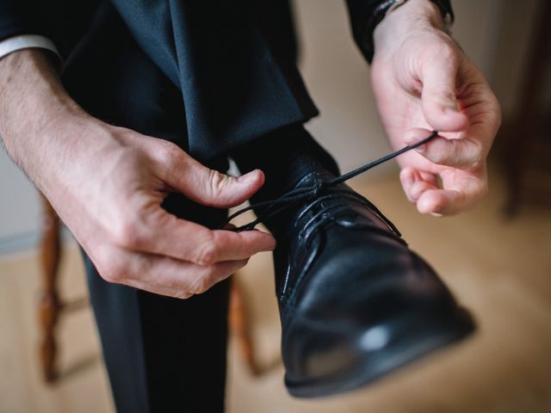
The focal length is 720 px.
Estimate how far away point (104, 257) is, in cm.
47.2
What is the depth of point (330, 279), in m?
0.460
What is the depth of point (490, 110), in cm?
53.3
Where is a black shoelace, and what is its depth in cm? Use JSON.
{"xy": [317, 200], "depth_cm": 50.3}
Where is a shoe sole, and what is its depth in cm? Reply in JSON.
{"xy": [390, 355], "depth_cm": 41.4}
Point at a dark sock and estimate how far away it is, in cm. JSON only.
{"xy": [283, 159], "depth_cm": 54.4}
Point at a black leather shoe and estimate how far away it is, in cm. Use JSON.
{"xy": [354, 294], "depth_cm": 44.7}
